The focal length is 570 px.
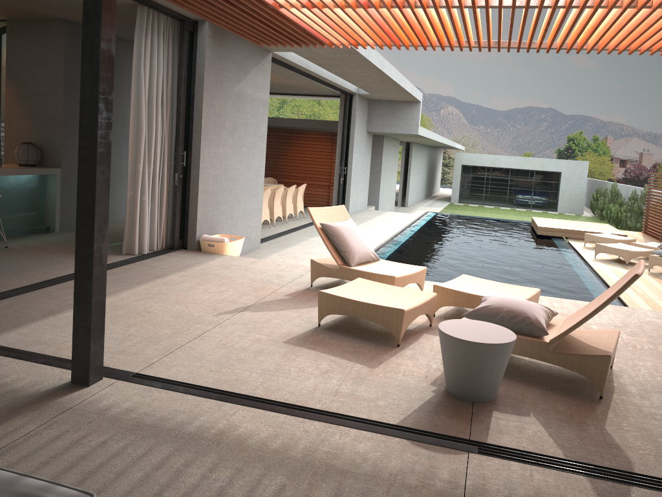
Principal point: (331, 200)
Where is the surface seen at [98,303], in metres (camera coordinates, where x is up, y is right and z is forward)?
(-0.59, -1.32, 3.24)

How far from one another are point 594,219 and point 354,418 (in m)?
27.6

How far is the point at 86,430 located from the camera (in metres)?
2.75

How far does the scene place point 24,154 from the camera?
306 inches

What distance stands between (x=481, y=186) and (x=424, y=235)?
64.2 feet

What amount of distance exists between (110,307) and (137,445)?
238 cm

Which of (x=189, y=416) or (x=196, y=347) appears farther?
(x=196, y=347)

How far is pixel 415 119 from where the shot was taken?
16195 millimetres

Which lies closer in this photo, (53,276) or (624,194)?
(53,276)

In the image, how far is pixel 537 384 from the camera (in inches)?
149

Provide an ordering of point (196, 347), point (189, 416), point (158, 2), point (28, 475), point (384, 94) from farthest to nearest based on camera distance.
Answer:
1. point (384, 94)
2. point (158, 2)
3. point (196, 347)
4. point (189, 416)
5. point (28, 475)

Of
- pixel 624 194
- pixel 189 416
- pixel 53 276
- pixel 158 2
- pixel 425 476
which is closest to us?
pixel 425 476

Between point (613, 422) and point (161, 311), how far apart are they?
341 centimetres

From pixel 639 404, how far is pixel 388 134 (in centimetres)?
1525

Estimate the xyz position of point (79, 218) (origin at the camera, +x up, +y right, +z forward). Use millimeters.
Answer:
(-99, -1394, 3171)

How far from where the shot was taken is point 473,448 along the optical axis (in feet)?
9.31

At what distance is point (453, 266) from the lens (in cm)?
934

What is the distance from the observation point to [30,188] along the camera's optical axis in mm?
7730

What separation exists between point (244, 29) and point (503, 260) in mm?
6221

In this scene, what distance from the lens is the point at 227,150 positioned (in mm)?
8143

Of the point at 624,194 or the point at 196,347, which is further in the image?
the point at 624,194

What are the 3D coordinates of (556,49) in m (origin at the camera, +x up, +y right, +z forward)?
(1.77, 2.66, 6.71)

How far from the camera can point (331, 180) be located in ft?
65.9
